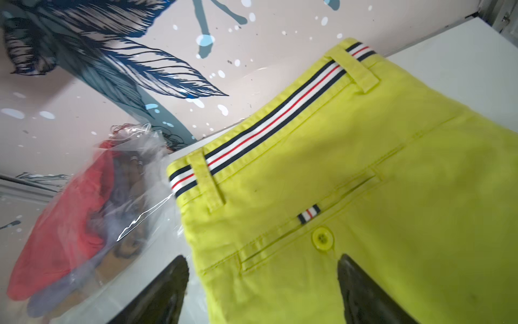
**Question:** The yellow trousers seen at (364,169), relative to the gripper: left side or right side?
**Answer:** Right for the yellow trousers seen at (364,169).

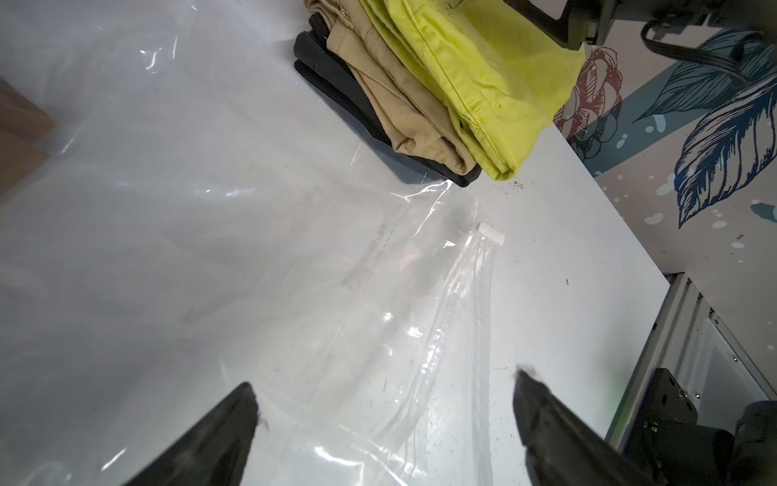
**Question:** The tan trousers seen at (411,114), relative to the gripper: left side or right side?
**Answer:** Right for the tan trousers seen at (411,114).

